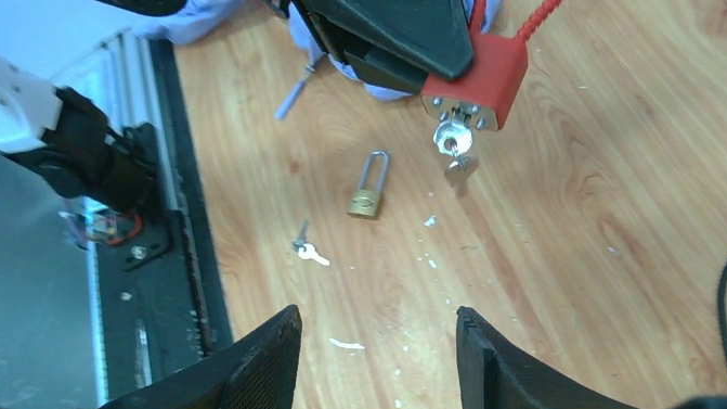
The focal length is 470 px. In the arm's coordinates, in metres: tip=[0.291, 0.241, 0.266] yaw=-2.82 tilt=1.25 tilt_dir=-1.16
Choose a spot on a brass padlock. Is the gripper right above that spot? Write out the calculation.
Brass padlock: pixel (366, 197)
Going straight down, the gripper lands at: (476, 393)
Gap right in the image ~ -0.094 m
Gap up in the image ~ 0.185 m
Image right, in the arm's axes = (cos(yaw), sin(yaw)) = (cos(-2.82), sin(-2.82)) = (-0.949, -0.316)
Image up, in the arm's axes = (-sin(yaw), cos(yaw)) = (0.316, -0.949)
Move = gap right * image right + gap up * image up = -0.094 * (-0.949, -0.316) + 0.185 * (0.316, -0.949) = (0.148, -0.146) m
New position = tip + move = (0.291, 0.241) + (0.148, -0.146) = (0.439, 0.095) m
Length of the move = sqrt(0.148**2 + (-0.146)**2) = 0.208 m
Lined up (within 0.02 m)? 0.208 >= 0.02, so no
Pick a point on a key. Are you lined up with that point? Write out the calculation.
Key: pixel (309, 254)
Going straight down, the gripper lands at: (476, 393)
Gap right in the image ~ -0.159 m
Gap up in the image ~ 0.138 m
Image right, in the arm's axes = (cos(yaw), sin(yaw)) = (cos(-2.82), sin(-2.82)) = (-0.949, -0.316)
Image up, in the arm's axes = (-sin(yaw), cos(yaw)) = (0.316, -0.949)
Move = gap right * image right + gap up * image up = -0.159 * (-0.949, -0.316) + 0.138 * (0.316, -0.949) = (0.194, -0.081) m
New position = tip + move = (0.291, 0.241) + (0.194, -0.081) = (0.485, 0.160) m
Length of the move = sqrt(0.194**2 + (-0.081)**2) = 0.210 m
Lined up (within 0.02 m)? 0.210 >= 0.02, so no
